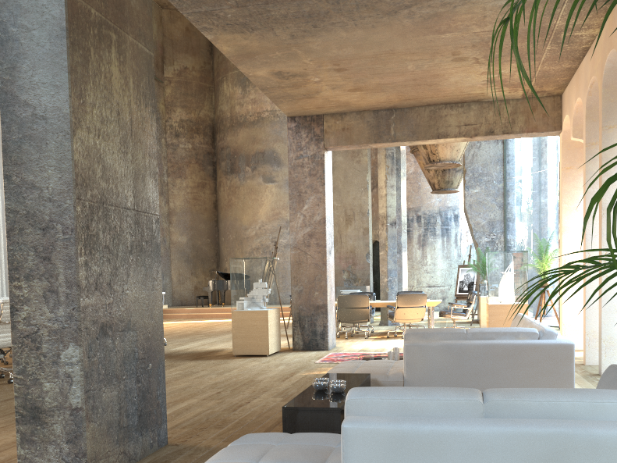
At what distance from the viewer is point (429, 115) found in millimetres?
11122

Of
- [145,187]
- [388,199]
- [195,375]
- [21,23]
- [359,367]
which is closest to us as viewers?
[21,23]

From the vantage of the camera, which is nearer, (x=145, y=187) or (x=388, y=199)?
(x=145, y=187)

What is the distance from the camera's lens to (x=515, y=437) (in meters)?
2.35

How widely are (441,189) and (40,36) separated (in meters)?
17.0

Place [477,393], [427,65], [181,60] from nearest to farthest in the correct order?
[477,393]
[427,65]
[181,60]

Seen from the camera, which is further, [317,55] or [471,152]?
[471,152]

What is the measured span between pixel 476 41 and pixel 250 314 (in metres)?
5.00

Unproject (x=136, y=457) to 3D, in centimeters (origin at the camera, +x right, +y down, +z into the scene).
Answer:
(-112, 146, 429)

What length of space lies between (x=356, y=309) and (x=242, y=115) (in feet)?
47.4

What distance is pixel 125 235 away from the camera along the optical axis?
4.37 m

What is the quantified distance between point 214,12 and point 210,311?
17178 mm

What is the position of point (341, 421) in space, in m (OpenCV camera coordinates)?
(0.20, 1.16, 4.11)

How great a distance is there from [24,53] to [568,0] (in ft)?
17.7

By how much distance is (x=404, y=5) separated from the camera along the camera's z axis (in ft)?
23.5

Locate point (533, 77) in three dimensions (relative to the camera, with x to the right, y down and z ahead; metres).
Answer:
(3.08, -2.07, 9.77)

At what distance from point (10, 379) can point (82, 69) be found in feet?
17.8

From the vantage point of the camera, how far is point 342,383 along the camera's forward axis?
4704mm

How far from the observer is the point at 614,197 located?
5.54 ft

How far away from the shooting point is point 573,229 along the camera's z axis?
10608 millimetres

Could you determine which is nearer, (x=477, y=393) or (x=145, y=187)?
(x=477, y=393)

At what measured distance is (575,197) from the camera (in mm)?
10635

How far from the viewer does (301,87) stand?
993cm
